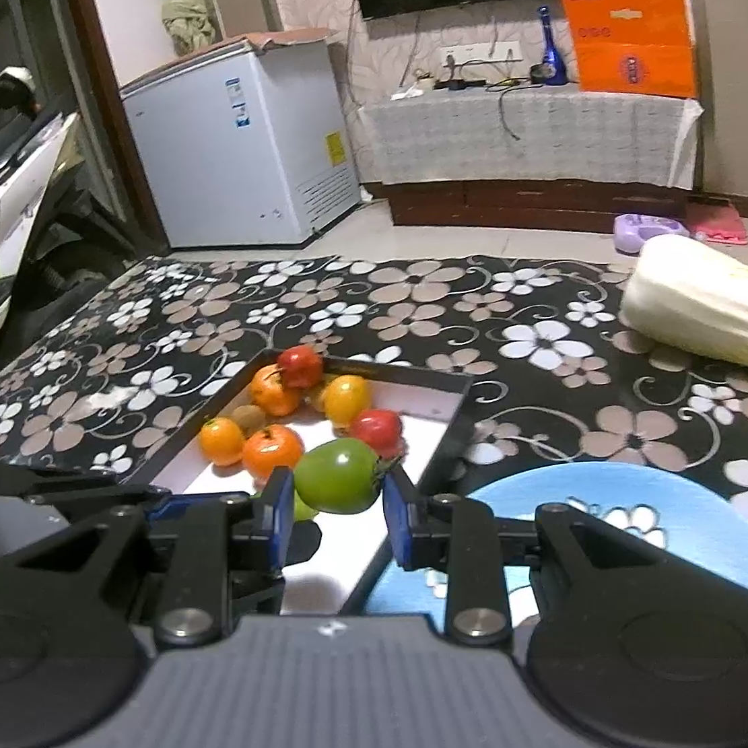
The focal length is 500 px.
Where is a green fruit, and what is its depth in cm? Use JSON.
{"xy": [339, 478], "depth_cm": 13.6}
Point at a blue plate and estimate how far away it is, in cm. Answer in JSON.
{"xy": [676, 514], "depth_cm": 20.6}
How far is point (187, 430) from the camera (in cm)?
33.9
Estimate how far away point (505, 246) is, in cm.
163.3
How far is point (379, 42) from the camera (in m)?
1.900
